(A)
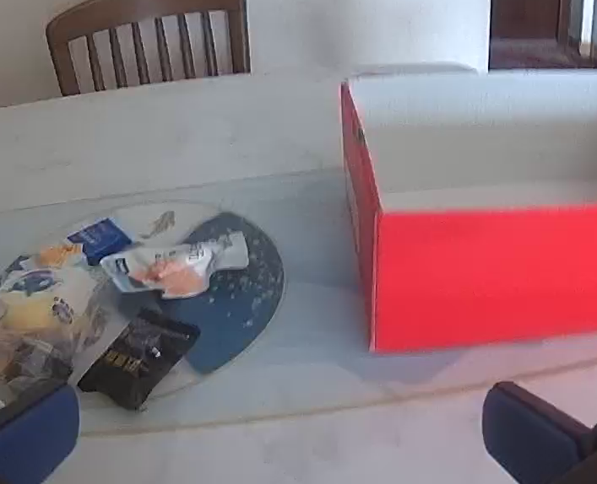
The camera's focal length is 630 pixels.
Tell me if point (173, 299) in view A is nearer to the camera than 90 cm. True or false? true
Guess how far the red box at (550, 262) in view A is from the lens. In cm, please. ~35.8 cm
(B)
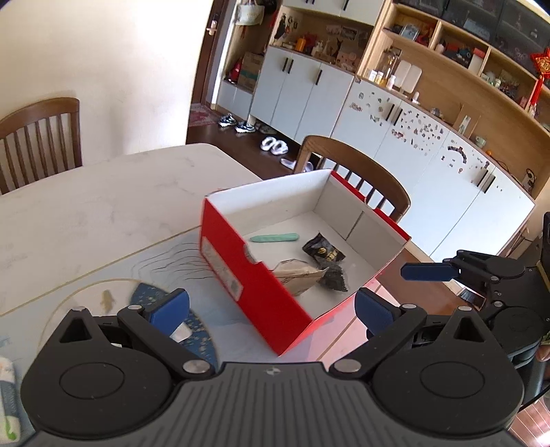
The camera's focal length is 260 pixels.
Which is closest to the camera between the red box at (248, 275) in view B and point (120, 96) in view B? the red box at (248, 275) in view B
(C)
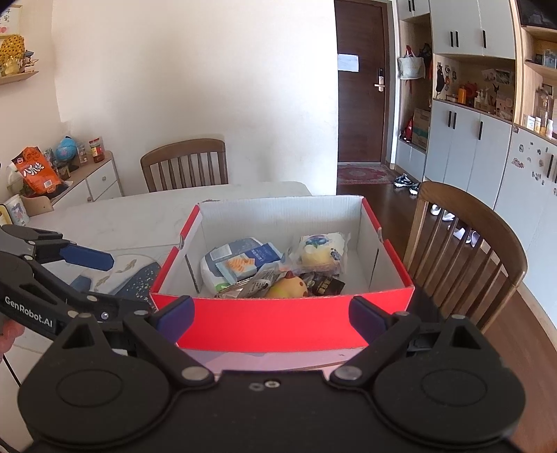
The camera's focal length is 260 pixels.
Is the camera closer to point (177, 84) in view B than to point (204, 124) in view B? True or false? true
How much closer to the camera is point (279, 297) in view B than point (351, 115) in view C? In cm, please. 247.3 cm
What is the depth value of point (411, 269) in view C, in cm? ~84.0 cm
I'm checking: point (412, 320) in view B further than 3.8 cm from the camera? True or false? true
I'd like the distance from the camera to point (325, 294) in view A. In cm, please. ~46.0 cm
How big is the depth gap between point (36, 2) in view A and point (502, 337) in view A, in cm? ~93.5 cm
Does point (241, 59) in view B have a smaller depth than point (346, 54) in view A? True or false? false
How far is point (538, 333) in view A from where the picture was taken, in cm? ~39.6 cm
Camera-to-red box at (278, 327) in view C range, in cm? ~26.8 cm
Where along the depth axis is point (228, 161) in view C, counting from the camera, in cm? ~136.6 cm
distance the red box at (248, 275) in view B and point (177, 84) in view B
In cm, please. ~119.5 cm
